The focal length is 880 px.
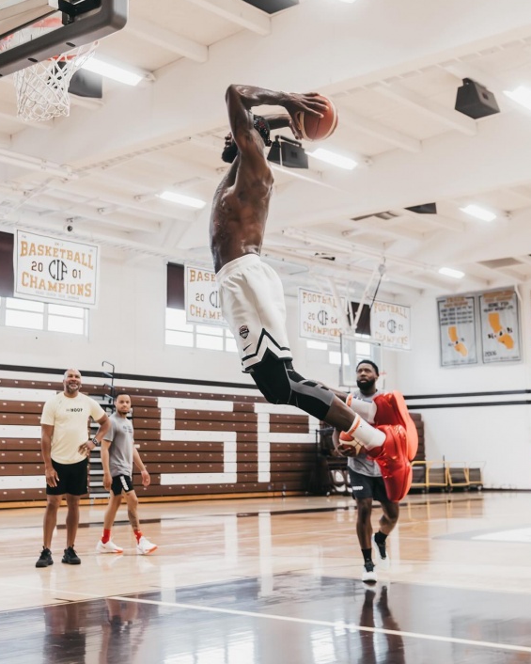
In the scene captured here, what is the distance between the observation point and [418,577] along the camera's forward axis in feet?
24.9

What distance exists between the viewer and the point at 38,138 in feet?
45.2

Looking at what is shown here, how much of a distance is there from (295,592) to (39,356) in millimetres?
13144

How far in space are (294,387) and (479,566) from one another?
165 inches

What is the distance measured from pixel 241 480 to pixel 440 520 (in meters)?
8.29

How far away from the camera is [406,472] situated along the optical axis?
6998 millimetres

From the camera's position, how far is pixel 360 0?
33.3ft

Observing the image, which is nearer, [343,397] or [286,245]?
[343,397]

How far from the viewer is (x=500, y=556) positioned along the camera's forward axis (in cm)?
924

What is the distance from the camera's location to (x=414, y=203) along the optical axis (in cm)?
1514

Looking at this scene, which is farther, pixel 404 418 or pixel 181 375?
pixel 181 375

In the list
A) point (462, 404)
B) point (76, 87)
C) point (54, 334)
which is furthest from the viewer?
point (462, 404)

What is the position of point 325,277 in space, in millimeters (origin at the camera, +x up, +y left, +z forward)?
(1422, -1577, 23257)

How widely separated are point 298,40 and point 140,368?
11567 millimetres

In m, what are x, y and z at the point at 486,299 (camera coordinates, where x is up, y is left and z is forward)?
(0.97, -6.58, 26.60)

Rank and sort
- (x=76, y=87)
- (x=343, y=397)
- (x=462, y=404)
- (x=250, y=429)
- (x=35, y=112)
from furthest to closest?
(x=462, y=404), (x=250, y=429), (x=76, y=87), (x=35, y=112), (x=343, y=397)

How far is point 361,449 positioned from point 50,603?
244 centimetres

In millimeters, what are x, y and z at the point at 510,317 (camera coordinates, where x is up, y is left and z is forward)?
(433, -7200, 26232)

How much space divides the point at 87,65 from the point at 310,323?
10225 mm

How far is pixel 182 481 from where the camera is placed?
68.1 feet

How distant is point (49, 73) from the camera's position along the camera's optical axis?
7.65 m

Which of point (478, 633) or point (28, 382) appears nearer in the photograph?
point (478, 633)

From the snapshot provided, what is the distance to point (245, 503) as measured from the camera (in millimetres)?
19988
